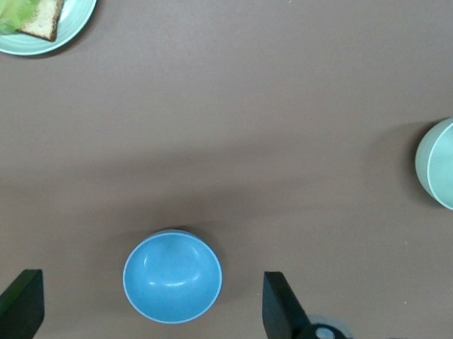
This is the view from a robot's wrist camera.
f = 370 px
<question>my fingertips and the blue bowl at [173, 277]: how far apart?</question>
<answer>40.5 centimetres</answer>
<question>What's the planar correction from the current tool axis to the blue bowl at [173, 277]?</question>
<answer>right: 0.2 centimetres / down: 17.3 centimetres</answer>
